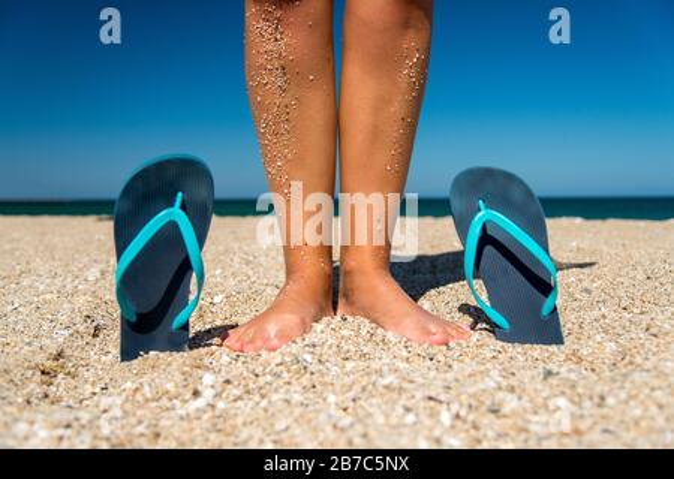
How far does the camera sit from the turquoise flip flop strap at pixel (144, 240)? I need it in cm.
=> 89.6
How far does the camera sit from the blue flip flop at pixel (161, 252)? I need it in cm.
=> 93.6
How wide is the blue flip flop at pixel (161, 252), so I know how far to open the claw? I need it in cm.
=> 8.9
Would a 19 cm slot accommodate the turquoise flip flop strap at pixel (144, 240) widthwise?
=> yes
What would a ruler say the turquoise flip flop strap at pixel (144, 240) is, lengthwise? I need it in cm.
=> 13.5
